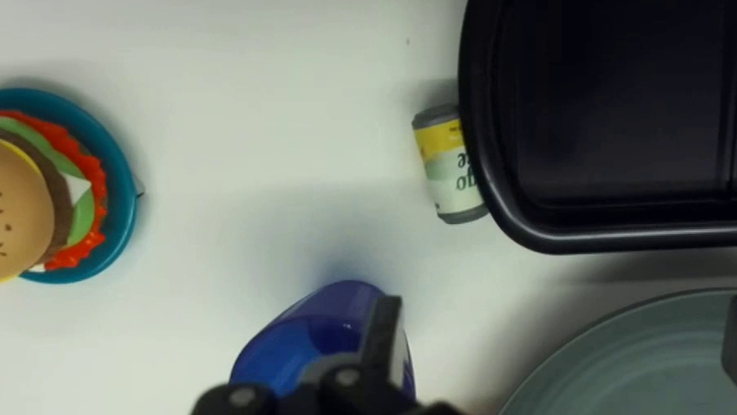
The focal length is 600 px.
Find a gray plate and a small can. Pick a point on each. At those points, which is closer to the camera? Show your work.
Gray plate: at (630, 392), depth ≈ 33.3 cm
Small can: at (438, 127), depth ≈ 26.9 cm
Compare the depths: 26.9 < 33.3
Closer to the camera: small can
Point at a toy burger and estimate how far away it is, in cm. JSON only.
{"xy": [28, 186], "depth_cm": 25.2}
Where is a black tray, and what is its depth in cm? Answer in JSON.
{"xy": [714, 94], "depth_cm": 28.6}
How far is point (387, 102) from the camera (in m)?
0.29
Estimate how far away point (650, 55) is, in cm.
28.1
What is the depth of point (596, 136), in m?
0.29
